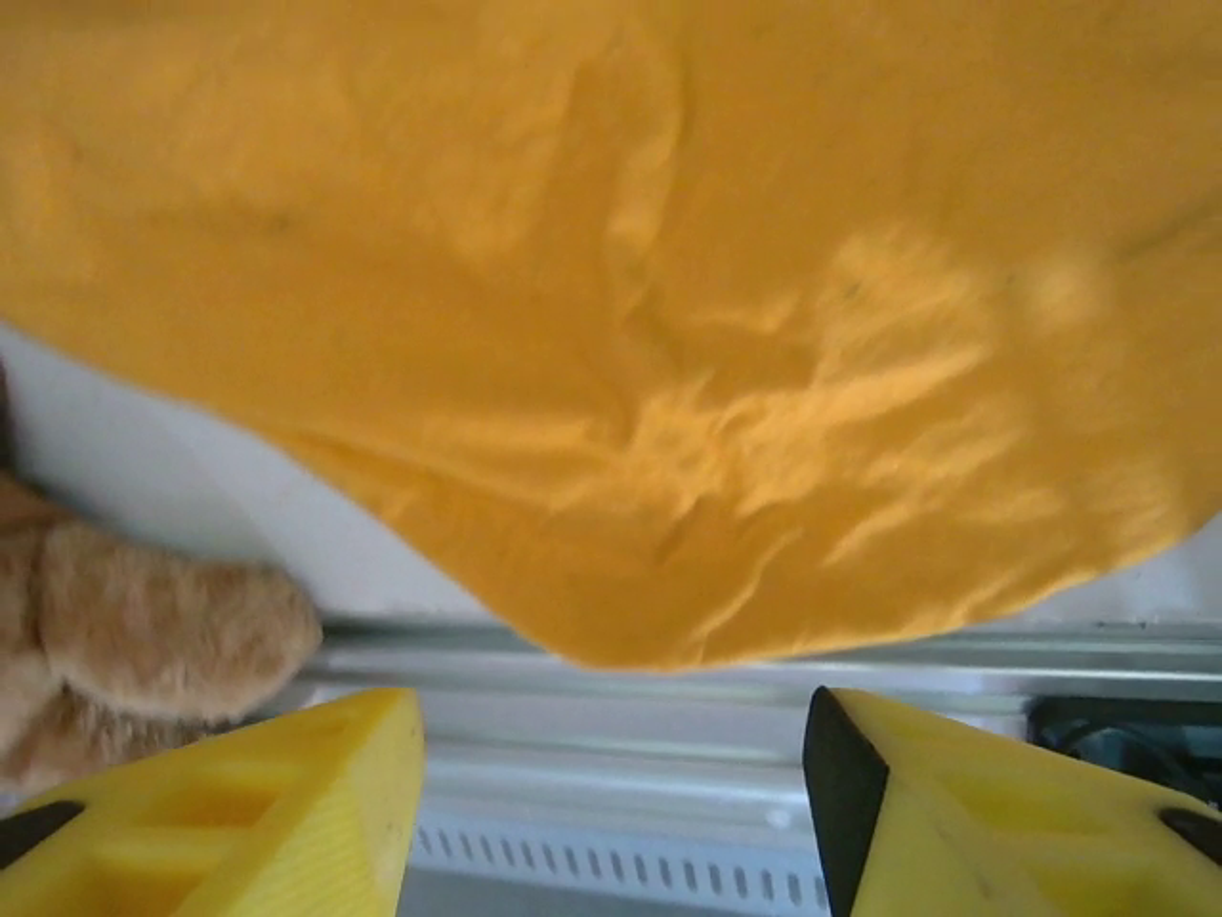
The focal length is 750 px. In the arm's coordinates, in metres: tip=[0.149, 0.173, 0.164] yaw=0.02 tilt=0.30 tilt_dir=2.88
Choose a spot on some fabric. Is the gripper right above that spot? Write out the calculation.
Fabric: pixel (757, 329)
Where the gripper would land: (752, 403)
Gap right in the image: about -0.001 m
Gap up in the image: about 0.021 m
Image right, in the arm's axes = (cos(yaw), sin(yaw)) = (cos(0.02), sin(0.02)) = (1.000, 0.020)
Image up, in the arm's axes = (-sin(yaw), cos(yaw)) = (-0.020, 1.000)
Move = gap right * image right + gap up * image up = -0.001 * (1.000, 0.020) + 0.021 * (-0.020, 1.000) = (-0.001, 0.021) m
New position = tip + move = (0.149, 0.173) + (-0.001, 0.021) = (0.148, 0.194) m
Distance to move = sqrt((-0.001)^2 + 0.021^2) = 0.021 m
Lined up (within 0.02 m)? 0.021 >= 0.02, so no
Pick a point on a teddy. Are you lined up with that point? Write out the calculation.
Teddy: pixel (138, 648)
Where the gripper would land: (752, 403)
Gap right in the image: about -0.219 m
Gap up in the image: about -0.107 m
Image right, in the arm's axes = (cos(yaw), sin(yaw)) = (cos(0.02), sin(0.02)) = (1.000, 0.020)
Image up, in the arm's axes = (-sin(yaw), cos(yaw)) = (-0.020, 1.000)
Move = gap right * image right + gap up * image up = -0.219 * (1.000, 0.020) + (-0.107) * (-0.020, 1.000) = (-0.217, -0.111) m
New position = tip + move = (0.149, 0.173) + (-0.217, -0.111) = (-0.068, 0.062) m
Distance to move = sqrt((-0.217)^2 + (-0.111)^2) = 0.244 m
Lined up (within 0.02 m)? 0.244 >= 0.02, so no
